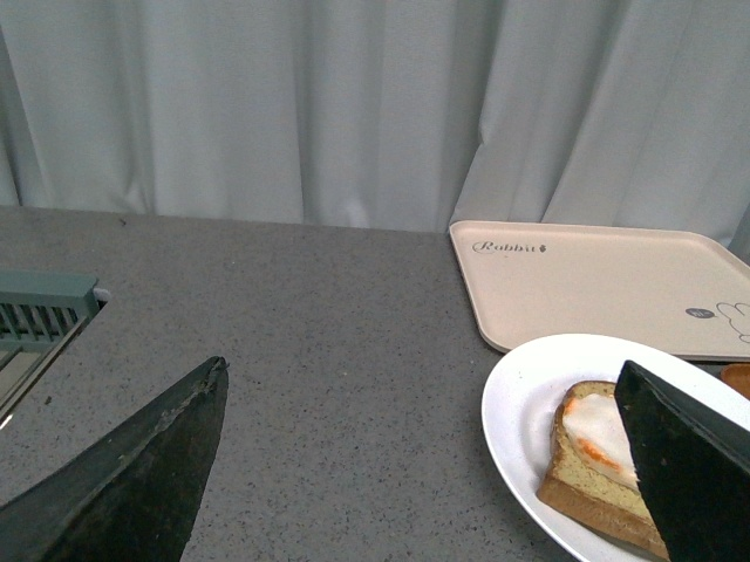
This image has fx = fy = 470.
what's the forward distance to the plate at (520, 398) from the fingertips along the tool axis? ~7.9 in
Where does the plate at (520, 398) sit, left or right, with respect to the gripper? Right
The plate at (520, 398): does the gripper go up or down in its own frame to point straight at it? Down
